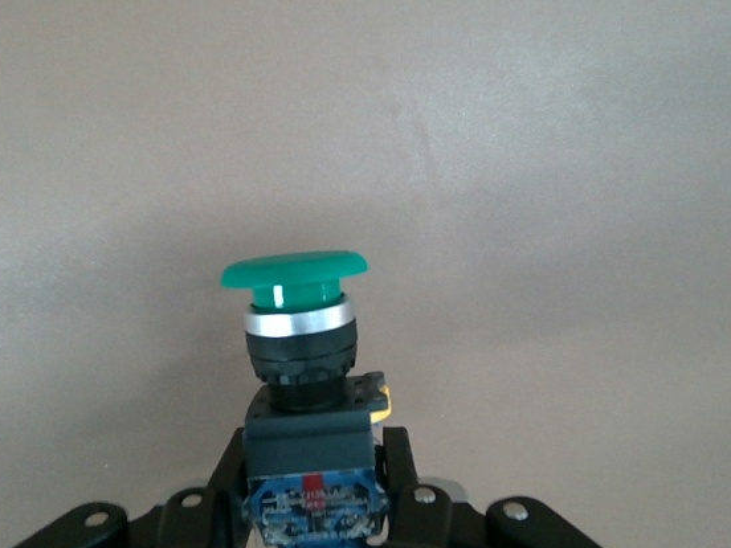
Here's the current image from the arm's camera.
dist point (432, 175) to point (445, 403) in cm? Answer in JSON. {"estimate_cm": 11.9}
please estimate depth for point (432, 175)
Use cm. Answer in JSON. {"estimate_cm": 25.2}
Depth reading at point (445, 403) in cm? Answer in JSON. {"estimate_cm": 27.2}
distance point (346, 473) and point (359, 320)
Use cm. Answer in JSON. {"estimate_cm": 13.9}
What distance is point (346, 473) from the camera at in cm? Answer in JSON. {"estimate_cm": 12.4}
